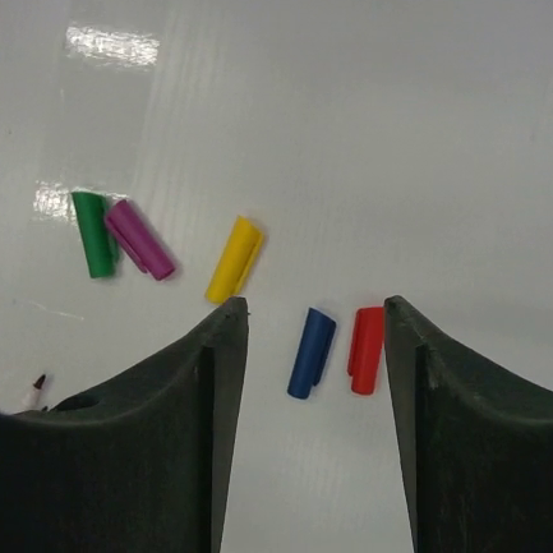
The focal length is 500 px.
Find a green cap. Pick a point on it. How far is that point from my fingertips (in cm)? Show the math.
Where the fingertips would meet: pixel (314, 306), depth ~ 15.0 cm
Green cap: pixel (101, 252), depth ~ 23.5 cm
Forward = object depth - fingertip depth = 23.5 - 15.0 = 8.5 cm
Right of the fingertips ~ -10.1 cm
Down from the fingertips ~ -1.6 cm
Distance = sqrt(forward**2 + right**2 + down**2) = sqrt(8.5**2 + (-10.1)**2 + (-1.6)**2) = 13.3 cm
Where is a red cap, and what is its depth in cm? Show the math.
Pixel: (368, 330)
Opposite edges: (358, 393), (373, 306)
Apparent size = sqrt((373 - 358)**2 + (393 - 306)**2) = 88 px
Actual size ~ 4.1 cm
Depth = focal length * actual size / apparent size = 500 * 4.1 / 88 = 23.3 cm
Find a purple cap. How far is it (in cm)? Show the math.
Pixel: (136, 239)
Opposite edges: (113, 207), (164, 277)
Apparent size = sqrt((164 - 113)**2 + (277 - 207)**2) = 87 px
Actual size ~ 4.0 cm
Depth = focal length * actual size / apparent size = 500 * 4.0 / 87 = 23.0 cm
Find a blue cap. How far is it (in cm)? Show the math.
Pixel: (319, 328)
Opposite edges: (301, 397), (323, 314)
Apparent size = sqrt((323 - 301)**2 + (397 - 314)**2) = 86 px
Actual size ~ 4.0 cm
Depth = focal length * actual size / apparent size = 500 * 4.0 / 86 = 23.3 cm
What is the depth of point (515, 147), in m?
0.232
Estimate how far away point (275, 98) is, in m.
0.238
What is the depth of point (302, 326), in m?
0.238
